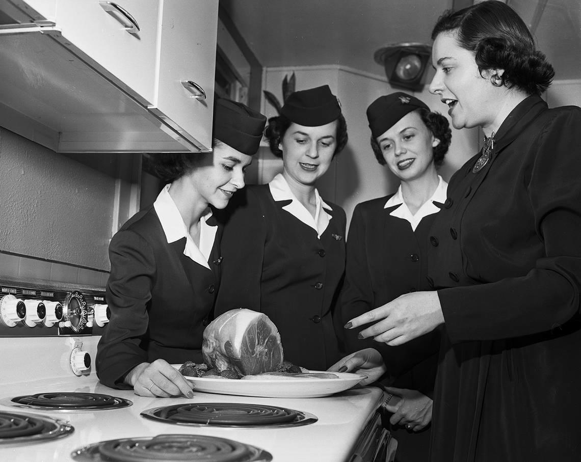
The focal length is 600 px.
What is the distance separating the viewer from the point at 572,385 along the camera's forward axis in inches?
37.9

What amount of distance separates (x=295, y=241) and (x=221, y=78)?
3.63 feet

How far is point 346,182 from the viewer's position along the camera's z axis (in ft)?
10.3

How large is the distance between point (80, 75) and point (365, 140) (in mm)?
2241

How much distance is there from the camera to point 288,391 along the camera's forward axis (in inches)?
45.6

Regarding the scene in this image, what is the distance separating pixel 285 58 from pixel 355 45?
39 cm

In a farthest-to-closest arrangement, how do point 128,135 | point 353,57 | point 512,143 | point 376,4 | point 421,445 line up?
point 353,57 > point 376,4 > point 421,445 > point 128,135 > point 512,143

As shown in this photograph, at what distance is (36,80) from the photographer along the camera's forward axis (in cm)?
114

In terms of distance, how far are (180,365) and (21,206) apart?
0.53m

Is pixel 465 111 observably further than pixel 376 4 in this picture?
No

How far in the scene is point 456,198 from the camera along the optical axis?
121 centimetres

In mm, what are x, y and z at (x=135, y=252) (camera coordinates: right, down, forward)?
(-356, 49, 1377)

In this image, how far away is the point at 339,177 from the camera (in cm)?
312

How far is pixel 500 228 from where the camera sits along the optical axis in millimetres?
1019

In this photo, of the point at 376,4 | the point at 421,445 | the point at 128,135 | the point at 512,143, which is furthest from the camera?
the point at 376,4

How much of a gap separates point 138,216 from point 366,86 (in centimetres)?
197

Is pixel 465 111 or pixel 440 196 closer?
pixel 465 111

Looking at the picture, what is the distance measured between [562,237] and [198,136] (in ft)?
2.98

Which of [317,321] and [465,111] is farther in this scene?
[317,321]

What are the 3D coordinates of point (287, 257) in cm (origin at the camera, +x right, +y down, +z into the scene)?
(-1, 8, 185)

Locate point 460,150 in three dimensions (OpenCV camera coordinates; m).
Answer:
(0.88, -0.42, 3.10)

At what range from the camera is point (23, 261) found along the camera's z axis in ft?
4.56

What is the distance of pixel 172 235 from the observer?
58.1 inches
